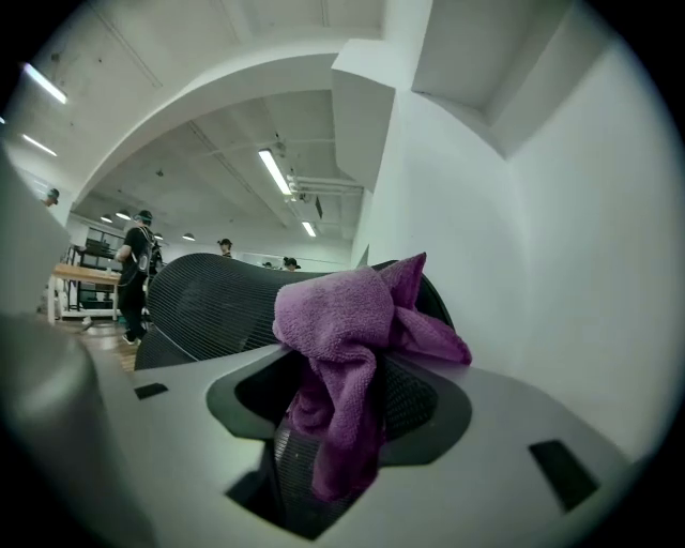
Q1. Say the depth of the spot at (328, 367).
A1. Approx. 0.076 m

Q2. Find the distance between the spot at (349, 141) and the spot at (350, 137).
A2. Approx. 0.021 m

Q3. How much further away from here is the spot at (349, 141) than the spot at (322, 319)?
A3. Approx. 0.385 m

Q4. I need to know: is the spot at (415, 364) over 0.16 m from the camera? Yes or no?
A4. No

Q5. What distance separates the spot at (406, 349) from the camera?
A5. Approx. 0.083 m

Q6. From this vantage point, how far off is the spot at (319, 302)?
A6. Approx. 0.088 m

Q7. Tell me how far it is between the spot at (319, 302) and the spot at (415, 364).
A7. Approx. 0.059 m

